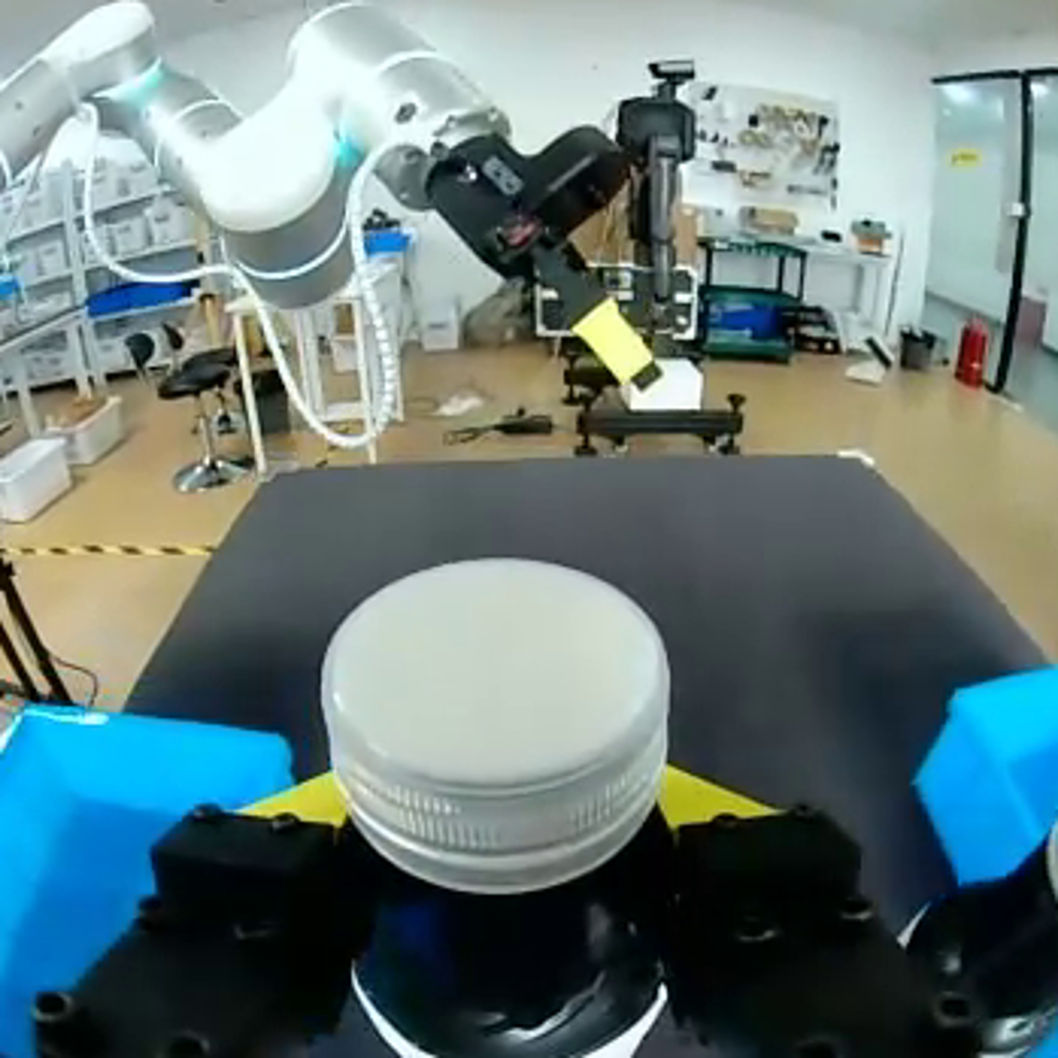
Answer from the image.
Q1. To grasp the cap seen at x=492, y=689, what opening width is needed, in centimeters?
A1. About 4.1 centimeters, judging by the image.

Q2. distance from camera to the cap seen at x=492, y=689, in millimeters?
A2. Estimated at 76 millimeters.

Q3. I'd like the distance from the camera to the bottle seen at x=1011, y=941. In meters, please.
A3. The bottle seen at x=1011, y=941 sits about 0.100 meters away.

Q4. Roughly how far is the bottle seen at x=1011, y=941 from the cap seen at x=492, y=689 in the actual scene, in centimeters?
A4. Close to 14.9 centimeters.

